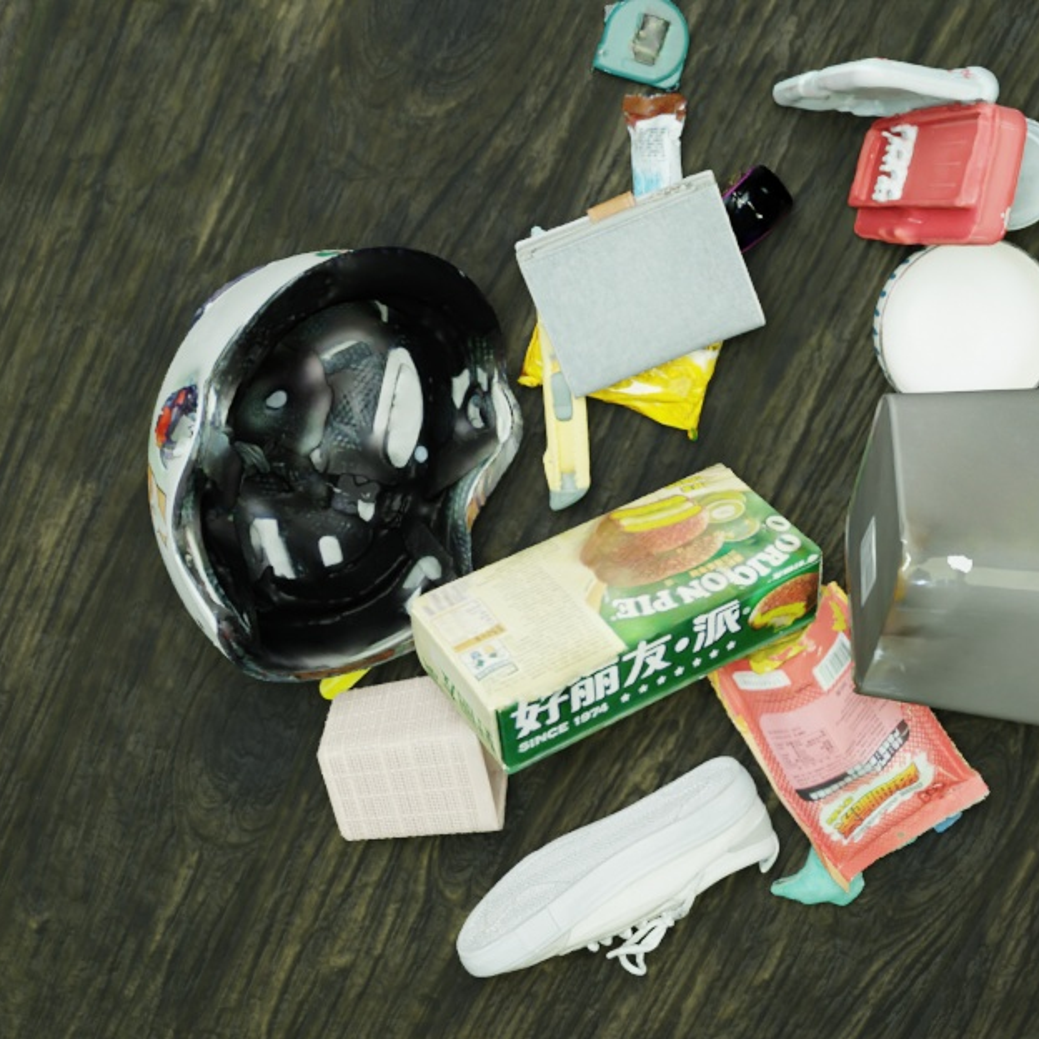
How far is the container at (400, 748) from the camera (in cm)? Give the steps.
Opposite edges: (320, 772), (506, 774)
True size across the line of sight ≈ 12.7 cm
Size in the image = √((506 - 320)² + (774 - 772)²) = 186 px
Focal length ≈ 1530 px
Distance from the camera = focal length × true size / size in the image = 1530 × 12.7 / 186 = 104.5 cm
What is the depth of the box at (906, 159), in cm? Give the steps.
Opposite edges: (786, 106), (1012, 108)
True size across the line of sight ≈ 13.1 cm
Size in the image = √((1012 - 786)² + (108 - 106)²) = 226 px
Distance from the camera = focal length × true size / size in the image = 1530 × 13.1 / 226 = 88.7 cm
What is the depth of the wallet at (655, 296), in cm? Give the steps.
Opposite edges: (537, 325), (740, 246)
True size across the line of sight ≈ 13.4 cm
Size in the image = √((740 - 537)² + (325 - 246)²) = 218 px
Distance from the camera = focal length × true size / size in the image = 1530 × 13.4 / 218 = 94.0 cm
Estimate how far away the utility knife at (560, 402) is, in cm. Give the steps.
Opposite edges: (540, 316), (554, 510)
True size across the line of sight ≈ 12.5 cm
Size in the image = √((554 - 540)² + (510 - 316)²) = 195 px
Distance from the camera = focal length × true size / size in the image = 1530 × 12.5 / 195 = 98.1 cm
